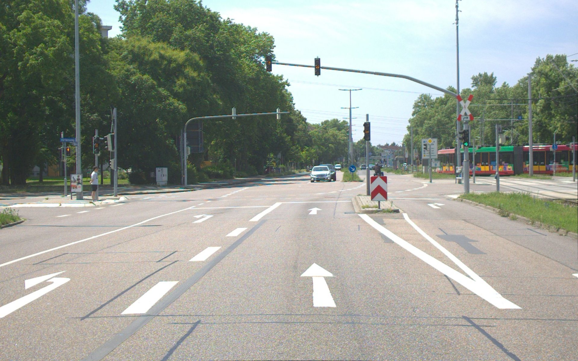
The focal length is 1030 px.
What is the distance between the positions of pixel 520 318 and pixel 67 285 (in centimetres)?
614

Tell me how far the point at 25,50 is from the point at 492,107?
35.3 metres

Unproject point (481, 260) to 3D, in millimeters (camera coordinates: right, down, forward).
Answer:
(3195, 1374, 16955)

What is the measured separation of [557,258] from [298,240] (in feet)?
18.4

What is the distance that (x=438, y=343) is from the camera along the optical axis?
8.92 metres

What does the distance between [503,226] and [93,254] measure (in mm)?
11655

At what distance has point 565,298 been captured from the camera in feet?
40.1

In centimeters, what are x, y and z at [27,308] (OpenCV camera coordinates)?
(-291, 147, 1156)

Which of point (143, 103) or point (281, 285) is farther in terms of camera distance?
point (143, 103)

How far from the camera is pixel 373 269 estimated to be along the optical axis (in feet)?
50.1

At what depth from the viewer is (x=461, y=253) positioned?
18.2 m

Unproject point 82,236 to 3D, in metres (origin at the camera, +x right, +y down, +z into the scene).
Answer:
(-4.83, 1.40, 24.32)

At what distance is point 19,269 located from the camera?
16.2m

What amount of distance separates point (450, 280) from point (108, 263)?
583 centimetres

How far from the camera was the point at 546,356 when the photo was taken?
846cm

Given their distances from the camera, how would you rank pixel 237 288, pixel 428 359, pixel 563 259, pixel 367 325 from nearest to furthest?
pixel 428 359
pixel 367 325
pixel 237 288
pixel 563 259

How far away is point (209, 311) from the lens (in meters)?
11.0

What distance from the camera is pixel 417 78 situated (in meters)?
48.6

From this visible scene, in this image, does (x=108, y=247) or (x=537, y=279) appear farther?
(x=108, y=247)

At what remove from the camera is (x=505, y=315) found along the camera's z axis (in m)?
10.7

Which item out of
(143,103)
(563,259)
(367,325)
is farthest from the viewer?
(143,103)

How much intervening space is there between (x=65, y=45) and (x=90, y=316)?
61166 millimetres

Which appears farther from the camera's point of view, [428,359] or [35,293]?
[35,293]
